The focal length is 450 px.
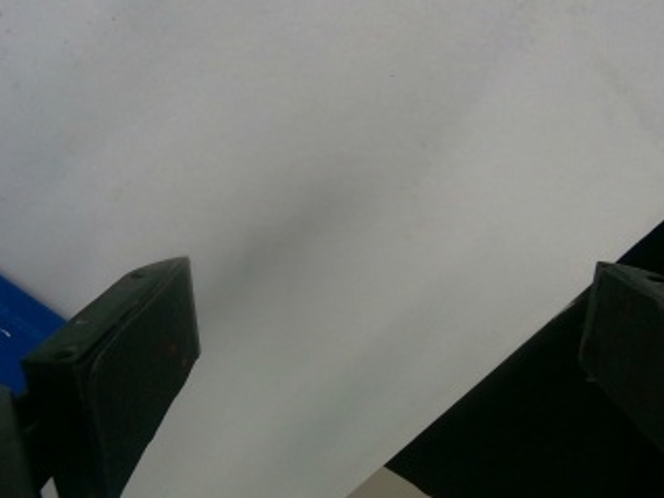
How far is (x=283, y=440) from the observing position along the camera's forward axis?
241 millimetres

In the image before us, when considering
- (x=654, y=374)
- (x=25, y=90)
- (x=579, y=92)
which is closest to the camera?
(x=654, y=374)

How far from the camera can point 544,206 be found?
227 mm

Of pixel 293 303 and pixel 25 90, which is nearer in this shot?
pixel 25 90

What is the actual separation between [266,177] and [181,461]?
15.4cm

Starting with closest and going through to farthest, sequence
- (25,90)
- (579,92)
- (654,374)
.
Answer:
(654,374) → (25,90) → (579,92)

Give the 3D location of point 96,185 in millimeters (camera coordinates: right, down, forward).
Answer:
(-97, -26, 186)

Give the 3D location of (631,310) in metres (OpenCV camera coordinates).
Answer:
(0.054, 0.011, 0.080)

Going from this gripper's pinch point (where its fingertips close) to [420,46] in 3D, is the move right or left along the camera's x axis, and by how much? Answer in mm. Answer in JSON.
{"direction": "right", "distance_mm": 26}

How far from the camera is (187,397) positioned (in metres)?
0.222

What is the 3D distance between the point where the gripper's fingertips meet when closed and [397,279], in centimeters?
11.3

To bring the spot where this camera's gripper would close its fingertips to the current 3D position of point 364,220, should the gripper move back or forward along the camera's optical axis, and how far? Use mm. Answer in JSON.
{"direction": "forward", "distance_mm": 98}

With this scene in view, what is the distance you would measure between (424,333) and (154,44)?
0.592 feet

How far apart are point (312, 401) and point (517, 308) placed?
121 mm

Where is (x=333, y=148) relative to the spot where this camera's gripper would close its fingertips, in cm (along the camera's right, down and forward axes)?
(-1.2, -5.2, 8.5)

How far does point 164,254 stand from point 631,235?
0.786 feet

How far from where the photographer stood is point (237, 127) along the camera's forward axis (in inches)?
7.43

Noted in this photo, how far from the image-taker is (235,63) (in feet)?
0.594

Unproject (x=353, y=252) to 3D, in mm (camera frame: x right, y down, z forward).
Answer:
(10, 2, 216)

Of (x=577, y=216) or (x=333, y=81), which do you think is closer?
(x=333, y=81)

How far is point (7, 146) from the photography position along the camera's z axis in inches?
6.96

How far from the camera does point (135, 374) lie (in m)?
0.074

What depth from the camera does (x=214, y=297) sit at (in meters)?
0.209

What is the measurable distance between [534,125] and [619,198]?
6.6 centimetres

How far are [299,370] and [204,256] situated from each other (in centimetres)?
7.6

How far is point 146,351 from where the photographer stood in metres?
0.077
